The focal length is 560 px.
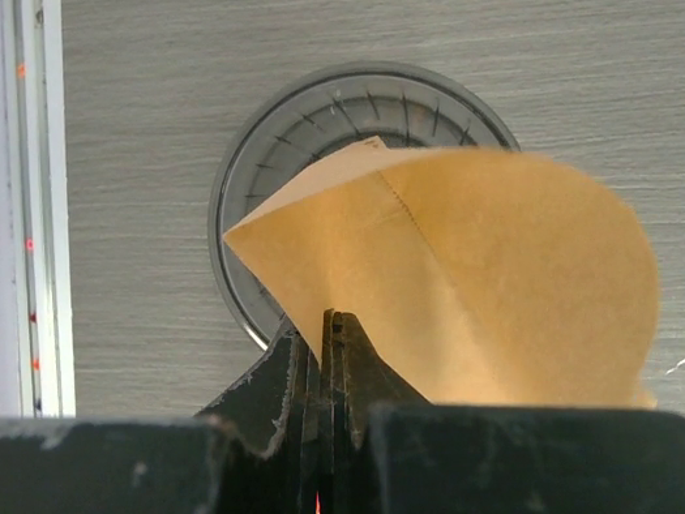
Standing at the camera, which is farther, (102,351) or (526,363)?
(102,351)

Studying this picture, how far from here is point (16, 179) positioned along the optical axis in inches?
18.15

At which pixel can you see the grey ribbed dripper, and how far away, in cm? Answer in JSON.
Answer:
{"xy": [304, 127], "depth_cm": 19.0}

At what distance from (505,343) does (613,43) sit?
0.953 feet

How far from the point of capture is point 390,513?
3.1 cm

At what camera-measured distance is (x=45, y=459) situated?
0.104 ft

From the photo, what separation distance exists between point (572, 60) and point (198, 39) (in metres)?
0.254

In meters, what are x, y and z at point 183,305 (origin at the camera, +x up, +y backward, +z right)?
(-0.035, -0.408, -0.115)

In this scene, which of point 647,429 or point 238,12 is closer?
point 647,429

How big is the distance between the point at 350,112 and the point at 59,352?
352 mm

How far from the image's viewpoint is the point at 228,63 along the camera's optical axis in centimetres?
39.2

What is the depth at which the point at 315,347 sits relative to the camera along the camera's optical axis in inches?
4.28

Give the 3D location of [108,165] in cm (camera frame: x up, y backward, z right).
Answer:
(6.7, -40.8, -17.1)

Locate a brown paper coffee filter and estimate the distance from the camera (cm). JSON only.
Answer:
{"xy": [471, 272], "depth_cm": 15.3}

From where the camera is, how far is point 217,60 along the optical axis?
39.3 cm

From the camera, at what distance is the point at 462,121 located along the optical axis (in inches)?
7.08

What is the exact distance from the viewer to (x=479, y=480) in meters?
0.032

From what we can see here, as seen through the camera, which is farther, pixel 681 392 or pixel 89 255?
pixel 89 255

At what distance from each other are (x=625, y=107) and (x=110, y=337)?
39.1 centimetres
